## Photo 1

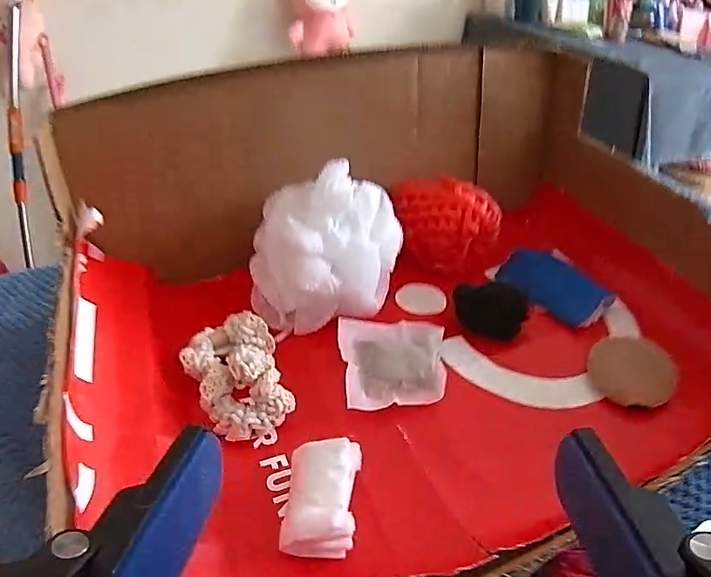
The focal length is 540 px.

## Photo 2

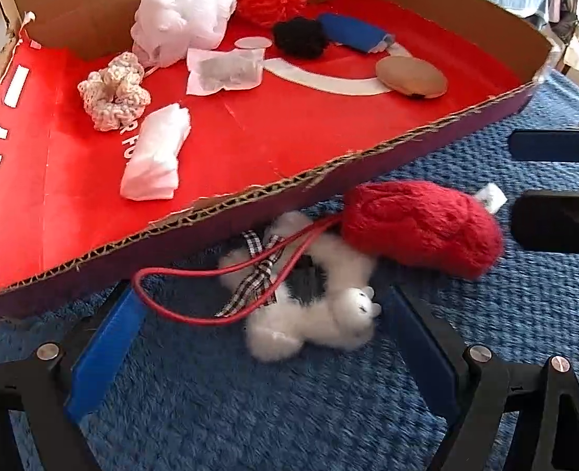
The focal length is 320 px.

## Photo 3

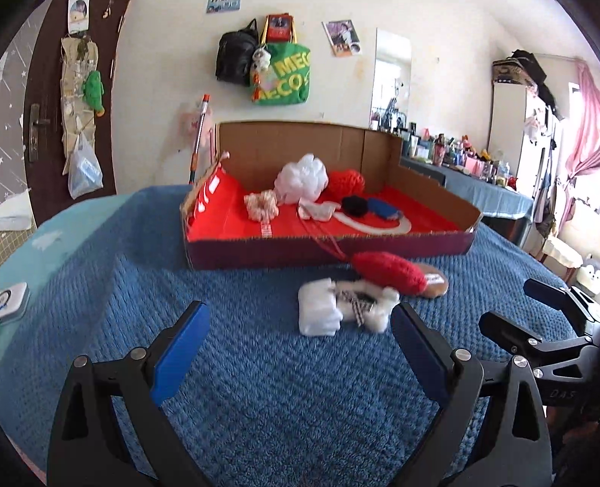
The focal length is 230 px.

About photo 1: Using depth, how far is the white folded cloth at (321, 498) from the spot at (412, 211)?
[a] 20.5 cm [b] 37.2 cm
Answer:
[a]
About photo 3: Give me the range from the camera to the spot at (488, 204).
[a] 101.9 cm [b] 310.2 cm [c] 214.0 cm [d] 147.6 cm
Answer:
[a]
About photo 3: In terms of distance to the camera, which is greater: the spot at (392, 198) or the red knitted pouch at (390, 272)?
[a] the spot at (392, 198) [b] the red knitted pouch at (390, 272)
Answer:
[a]
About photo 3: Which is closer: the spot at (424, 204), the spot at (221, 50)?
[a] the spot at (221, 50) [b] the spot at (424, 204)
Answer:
[b]
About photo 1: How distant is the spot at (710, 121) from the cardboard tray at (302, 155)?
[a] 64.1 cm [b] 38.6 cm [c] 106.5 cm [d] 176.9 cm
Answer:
[c]
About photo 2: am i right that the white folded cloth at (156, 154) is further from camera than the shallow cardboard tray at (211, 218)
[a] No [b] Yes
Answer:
[b]
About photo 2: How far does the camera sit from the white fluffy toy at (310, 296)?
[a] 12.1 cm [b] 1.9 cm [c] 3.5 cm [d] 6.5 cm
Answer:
[a]
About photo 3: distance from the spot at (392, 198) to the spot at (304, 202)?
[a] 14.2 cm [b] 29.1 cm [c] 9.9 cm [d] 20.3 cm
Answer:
[d]
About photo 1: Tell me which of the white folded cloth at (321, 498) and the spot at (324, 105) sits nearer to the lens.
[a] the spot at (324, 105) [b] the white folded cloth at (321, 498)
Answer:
[b]
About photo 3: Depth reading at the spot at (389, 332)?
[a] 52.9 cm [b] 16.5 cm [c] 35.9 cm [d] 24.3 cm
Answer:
[b]
